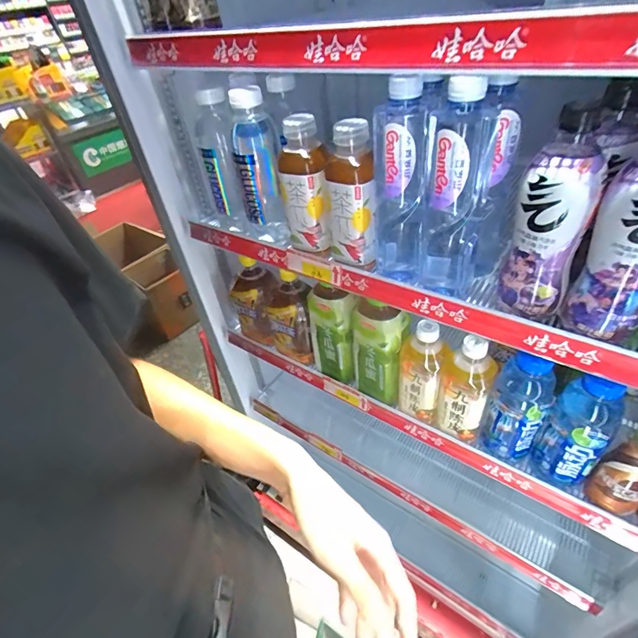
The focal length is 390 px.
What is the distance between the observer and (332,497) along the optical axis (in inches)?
13.36

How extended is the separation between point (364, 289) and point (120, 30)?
1.559ft

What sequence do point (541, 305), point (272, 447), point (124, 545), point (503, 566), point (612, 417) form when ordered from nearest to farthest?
point (124, 545) → point (272, 447) → point (541, 305) → point (612, 417) → point (503, 566)

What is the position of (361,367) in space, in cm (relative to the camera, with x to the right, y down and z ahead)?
(7.0, 8.0, 64.2)

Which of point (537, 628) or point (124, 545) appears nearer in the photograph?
point (124, 545)

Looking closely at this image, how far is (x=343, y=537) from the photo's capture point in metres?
0.32

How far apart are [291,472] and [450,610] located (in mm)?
1020

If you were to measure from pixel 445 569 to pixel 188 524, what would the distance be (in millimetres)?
982

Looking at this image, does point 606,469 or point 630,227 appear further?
point 606,469

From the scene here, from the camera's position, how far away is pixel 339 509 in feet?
1.09

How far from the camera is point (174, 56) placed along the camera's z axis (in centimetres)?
47.7

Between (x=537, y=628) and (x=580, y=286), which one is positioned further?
(x=537, y=628)

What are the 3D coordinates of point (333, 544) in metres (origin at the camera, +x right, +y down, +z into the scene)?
(0.012, 0.179, 0.312)

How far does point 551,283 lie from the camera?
396 millimetres

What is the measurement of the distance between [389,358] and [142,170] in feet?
1.64

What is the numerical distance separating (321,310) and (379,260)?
0.472 feet

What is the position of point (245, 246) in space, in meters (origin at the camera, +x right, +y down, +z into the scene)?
(-0.117, -0.115, 0.622)

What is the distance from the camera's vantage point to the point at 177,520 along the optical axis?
30.6 centimetres

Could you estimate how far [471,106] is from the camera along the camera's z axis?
0.35 m

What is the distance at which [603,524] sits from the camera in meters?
0.51

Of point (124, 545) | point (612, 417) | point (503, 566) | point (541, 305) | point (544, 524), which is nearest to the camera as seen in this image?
point (124, 545)

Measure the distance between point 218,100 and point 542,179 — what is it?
424 mm

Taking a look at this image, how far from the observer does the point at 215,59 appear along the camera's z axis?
0.45 metres
